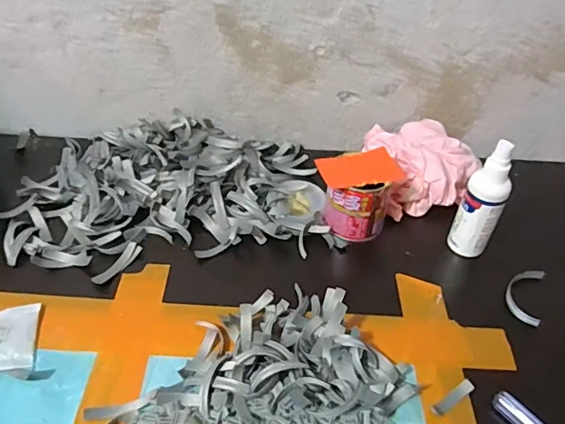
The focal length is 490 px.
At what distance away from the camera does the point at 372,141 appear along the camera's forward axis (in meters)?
0.564

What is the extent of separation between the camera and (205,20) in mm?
541

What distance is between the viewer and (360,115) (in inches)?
23.83

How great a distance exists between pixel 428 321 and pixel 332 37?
323 mm

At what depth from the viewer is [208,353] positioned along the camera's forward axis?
40.5 cm

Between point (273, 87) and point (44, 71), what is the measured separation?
0.269 meters

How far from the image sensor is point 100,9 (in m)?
0.542

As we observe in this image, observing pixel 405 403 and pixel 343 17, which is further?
pixel 343 17

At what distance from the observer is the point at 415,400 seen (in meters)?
0.373

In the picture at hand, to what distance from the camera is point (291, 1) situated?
52.3 cm

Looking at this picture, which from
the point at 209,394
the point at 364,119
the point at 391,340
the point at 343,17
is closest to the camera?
the point at 209,394

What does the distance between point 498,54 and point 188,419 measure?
1.642ft

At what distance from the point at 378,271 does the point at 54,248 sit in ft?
1.149

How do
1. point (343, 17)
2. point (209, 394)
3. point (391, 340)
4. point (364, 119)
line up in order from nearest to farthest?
point (209, 394), point (391, 340), point (343, 17), point (364, 119)

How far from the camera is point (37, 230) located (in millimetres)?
509

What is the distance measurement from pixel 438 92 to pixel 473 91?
0.044 metres

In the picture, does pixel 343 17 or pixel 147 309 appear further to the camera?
pixel 343 17

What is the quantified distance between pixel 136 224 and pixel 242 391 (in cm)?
22.3

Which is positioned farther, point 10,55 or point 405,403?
point 10,55

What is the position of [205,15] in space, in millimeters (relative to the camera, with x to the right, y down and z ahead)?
(-80, -208, 537)

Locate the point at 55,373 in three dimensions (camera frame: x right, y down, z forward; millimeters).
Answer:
(-178, 130, 391)

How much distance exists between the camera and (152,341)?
1.368 ft

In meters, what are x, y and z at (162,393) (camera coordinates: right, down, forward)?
(-0.090, 0.140, 0.371)
